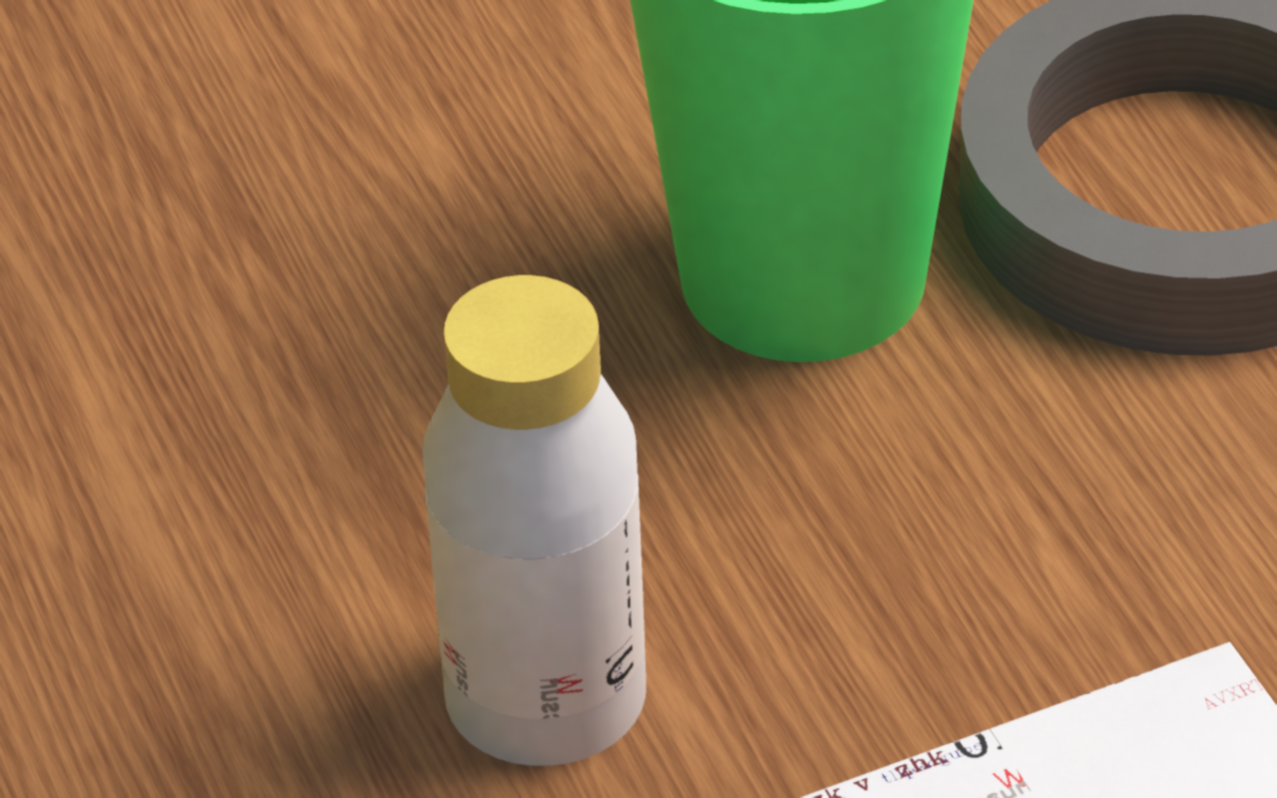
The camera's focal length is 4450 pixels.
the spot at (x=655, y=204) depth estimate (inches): 41.2
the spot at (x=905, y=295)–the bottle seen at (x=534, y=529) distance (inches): 6.4
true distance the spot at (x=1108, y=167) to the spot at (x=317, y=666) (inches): 9.3
